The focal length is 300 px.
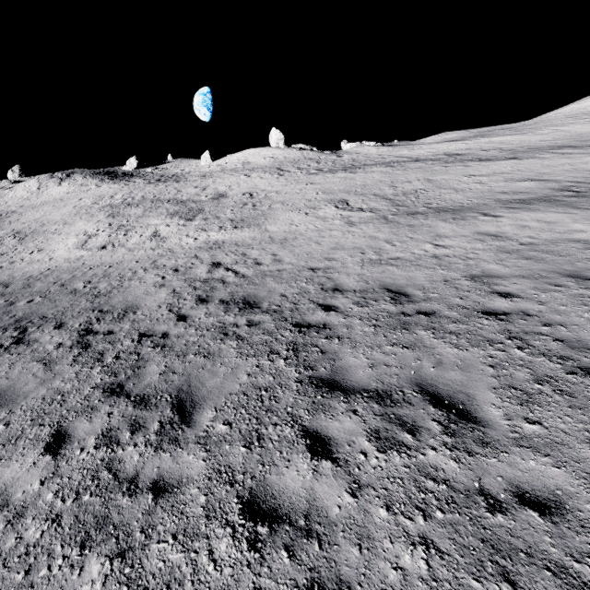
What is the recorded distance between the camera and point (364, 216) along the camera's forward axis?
53.3 feet

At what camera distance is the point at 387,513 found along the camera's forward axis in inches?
119

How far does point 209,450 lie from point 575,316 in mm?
6990

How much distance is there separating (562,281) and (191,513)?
885cm

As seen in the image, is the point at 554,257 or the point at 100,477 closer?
the point at 100,477

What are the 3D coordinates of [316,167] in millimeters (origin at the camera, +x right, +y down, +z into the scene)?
(2655, -15649, 36156)

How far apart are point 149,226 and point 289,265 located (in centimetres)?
1604

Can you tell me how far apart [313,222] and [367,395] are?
1341 centimetres

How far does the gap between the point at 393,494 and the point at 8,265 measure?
24.6 meters

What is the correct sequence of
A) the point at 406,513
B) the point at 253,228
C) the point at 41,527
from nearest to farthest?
1. the point at 406,513
2. the point at 41,527
3. the point at 253,228

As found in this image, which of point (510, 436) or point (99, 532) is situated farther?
point (510, 436)

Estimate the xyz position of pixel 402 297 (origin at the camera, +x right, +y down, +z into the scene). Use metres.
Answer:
(2.75, 0.06, 7.56)

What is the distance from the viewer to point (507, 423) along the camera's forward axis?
377 centimetres

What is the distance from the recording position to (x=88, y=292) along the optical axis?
11984mm

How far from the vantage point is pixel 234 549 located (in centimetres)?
293

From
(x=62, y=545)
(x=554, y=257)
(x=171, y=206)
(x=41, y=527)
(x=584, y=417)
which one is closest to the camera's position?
(x=62, y=545)

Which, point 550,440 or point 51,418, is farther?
point 51,418

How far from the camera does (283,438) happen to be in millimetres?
4070

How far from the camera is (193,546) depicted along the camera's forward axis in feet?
9.87

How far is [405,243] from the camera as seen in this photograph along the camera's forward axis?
37.9 feet

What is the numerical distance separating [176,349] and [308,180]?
25313 mm

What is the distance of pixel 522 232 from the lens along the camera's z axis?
34.7ft

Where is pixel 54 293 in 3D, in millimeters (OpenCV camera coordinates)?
(-10157, -58, 12477)
